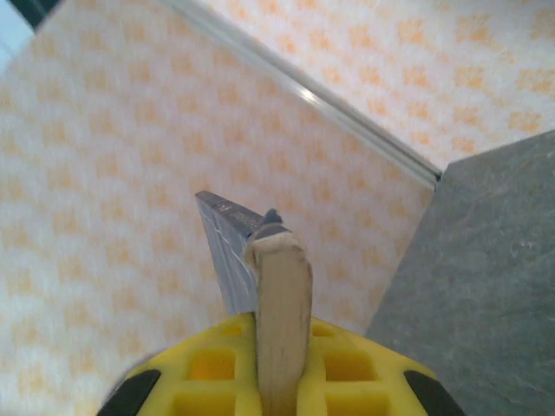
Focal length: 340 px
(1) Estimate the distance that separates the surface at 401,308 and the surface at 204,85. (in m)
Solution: Roughly 0.636 meters in a straight line.
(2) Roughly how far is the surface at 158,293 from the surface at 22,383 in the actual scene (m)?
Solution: approx 0.289 meters
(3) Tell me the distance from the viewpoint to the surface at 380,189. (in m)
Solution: I'd say 0.838 meters.
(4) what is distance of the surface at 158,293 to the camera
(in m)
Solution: It's 0.708 meters away.
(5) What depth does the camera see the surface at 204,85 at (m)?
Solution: 0.776 meters or so.
